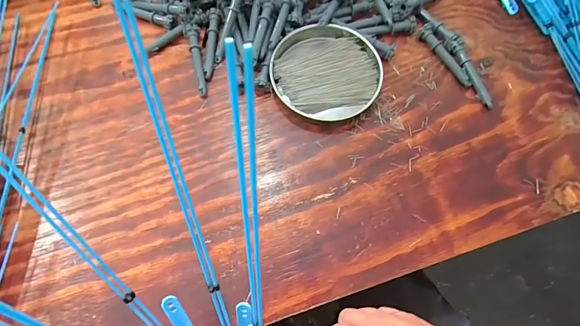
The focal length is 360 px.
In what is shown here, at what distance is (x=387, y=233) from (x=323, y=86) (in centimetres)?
18.7

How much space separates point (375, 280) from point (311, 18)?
1.065 feet

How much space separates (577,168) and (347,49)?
0.998 ft

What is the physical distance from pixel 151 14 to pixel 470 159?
434 mm

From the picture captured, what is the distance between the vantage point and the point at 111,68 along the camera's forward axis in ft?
1.50

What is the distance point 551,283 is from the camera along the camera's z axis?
108.9 centimetres

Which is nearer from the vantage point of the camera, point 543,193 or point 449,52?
point 543,193

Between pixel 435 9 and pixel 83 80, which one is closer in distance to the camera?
pixel 83 80

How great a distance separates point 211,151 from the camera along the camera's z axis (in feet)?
1.37

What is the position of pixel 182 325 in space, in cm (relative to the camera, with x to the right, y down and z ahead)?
(-8.6, 13.0, 28.9)

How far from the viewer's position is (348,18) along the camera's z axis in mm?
485

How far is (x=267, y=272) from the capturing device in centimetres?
37.1

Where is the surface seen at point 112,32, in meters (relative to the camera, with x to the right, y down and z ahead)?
(-0.231, -0.170, 0.471)

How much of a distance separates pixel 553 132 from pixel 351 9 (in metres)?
0.29

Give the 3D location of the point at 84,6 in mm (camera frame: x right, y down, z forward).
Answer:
(-277, -211, 489)

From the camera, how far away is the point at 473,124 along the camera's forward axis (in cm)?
43.8

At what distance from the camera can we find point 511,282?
3.542 feet

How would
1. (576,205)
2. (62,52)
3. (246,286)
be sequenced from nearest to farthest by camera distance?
(246,286) → (576,205) → (62,52)

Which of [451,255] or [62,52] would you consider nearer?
[451,255]

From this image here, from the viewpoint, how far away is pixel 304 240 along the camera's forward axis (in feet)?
1.26

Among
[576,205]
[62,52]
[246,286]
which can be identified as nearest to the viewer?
[246,286]

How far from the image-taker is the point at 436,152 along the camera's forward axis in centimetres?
42.5

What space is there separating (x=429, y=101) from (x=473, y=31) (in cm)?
13.1
